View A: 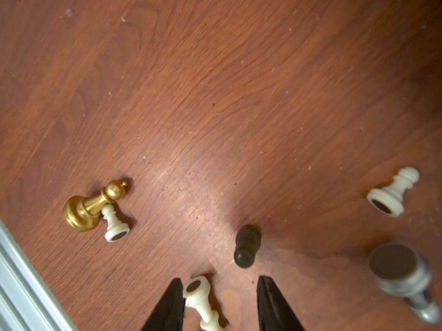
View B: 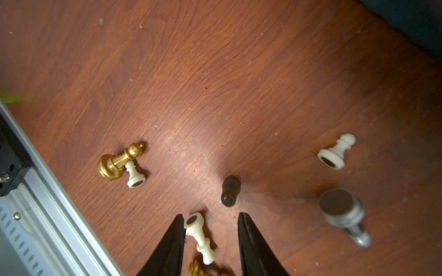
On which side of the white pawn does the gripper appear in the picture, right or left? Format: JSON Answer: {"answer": "left"}
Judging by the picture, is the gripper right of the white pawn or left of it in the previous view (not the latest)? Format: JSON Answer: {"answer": "left"}
